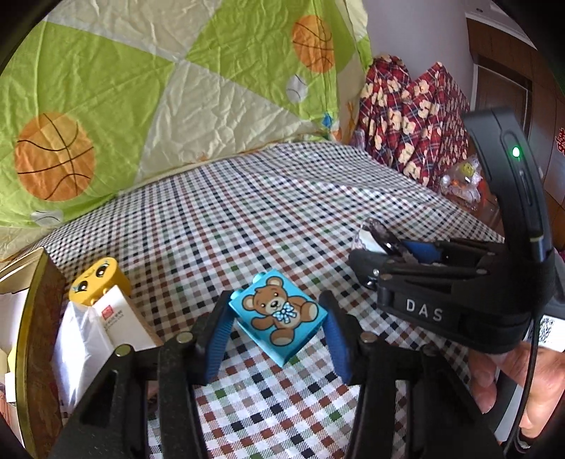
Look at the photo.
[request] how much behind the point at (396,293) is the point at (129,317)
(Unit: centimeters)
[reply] approx. 3.0 cm
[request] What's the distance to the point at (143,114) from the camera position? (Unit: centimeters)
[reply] approx. 24.5 cm
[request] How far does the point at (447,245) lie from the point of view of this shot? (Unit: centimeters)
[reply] approx. 13.2 cm
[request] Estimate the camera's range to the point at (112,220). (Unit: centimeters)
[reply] approx. 25.6 cm
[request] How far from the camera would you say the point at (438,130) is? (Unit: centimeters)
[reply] approx. 50.4 cm
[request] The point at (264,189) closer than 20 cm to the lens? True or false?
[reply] false
